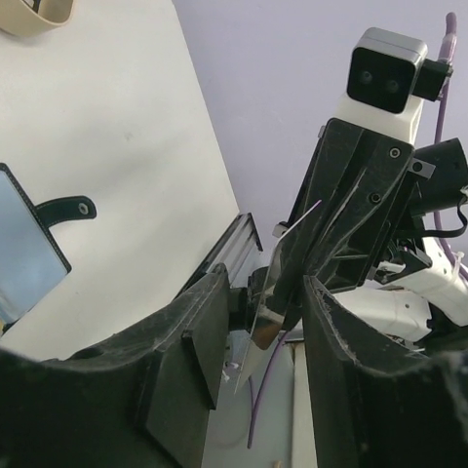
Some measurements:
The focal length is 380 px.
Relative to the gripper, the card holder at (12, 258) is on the left.
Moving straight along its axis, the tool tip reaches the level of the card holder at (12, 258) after 3 inches.
